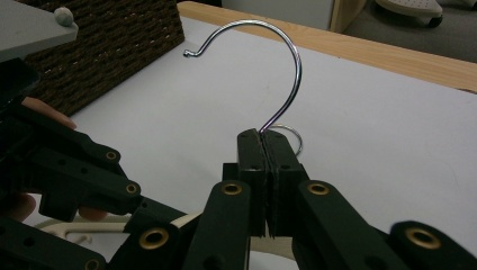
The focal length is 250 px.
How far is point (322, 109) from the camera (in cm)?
26.2
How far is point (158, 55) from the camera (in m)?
0.36
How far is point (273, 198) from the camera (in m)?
0.08
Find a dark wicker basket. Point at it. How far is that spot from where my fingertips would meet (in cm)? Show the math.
Where the fingertips would meet: pixel (257, 149), depth: about 11.2 cm
Dark wicker basket: pixel (132, 30), depth: about 31.3 cm
Forward = object depth - fingertip depth = 31.3 - 11.2 = 20.1 cm
Right of the fingertips: about -14.5 cm
Down from the fingertips: about -14.0 cm
Total distance = sqrt(forward^2 + right^2 + down^2) = sqrt(20.1^2 + (-14.5)^2 + (-14.0)^2) = 28.5 cm
